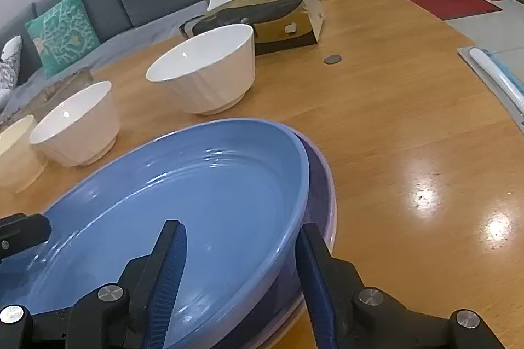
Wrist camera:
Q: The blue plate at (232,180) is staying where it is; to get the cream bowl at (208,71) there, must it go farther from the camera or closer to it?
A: closer
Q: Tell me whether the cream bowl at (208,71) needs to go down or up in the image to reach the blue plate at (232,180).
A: down
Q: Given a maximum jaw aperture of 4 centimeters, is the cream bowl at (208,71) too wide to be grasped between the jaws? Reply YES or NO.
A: YES
